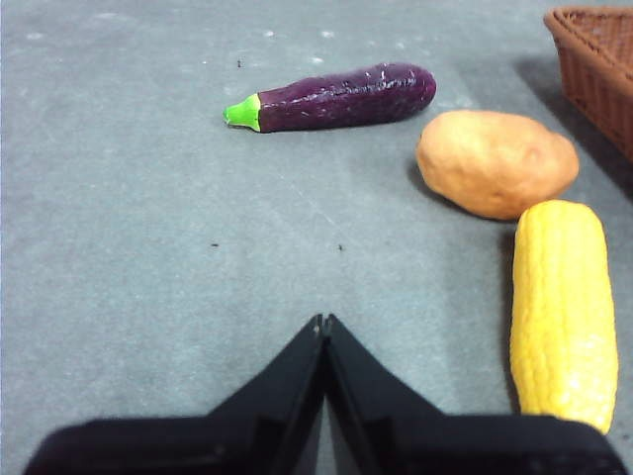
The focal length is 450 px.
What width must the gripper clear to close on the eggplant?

1.6 inches

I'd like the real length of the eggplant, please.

6.7 inches

